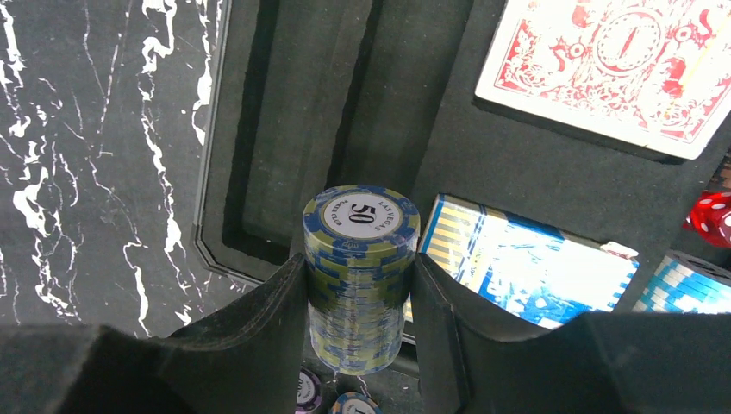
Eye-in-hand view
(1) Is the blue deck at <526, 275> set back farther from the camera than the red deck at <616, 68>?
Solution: Yes
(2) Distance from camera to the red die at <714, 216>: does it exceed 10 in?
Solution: No
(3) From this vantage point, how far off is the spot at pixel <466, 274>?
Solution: 175 mm
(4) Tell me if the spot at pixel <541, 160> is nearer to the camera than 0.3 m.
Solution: Yes
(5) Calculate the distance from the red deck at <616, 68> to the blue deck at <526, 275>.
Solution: 90 mm
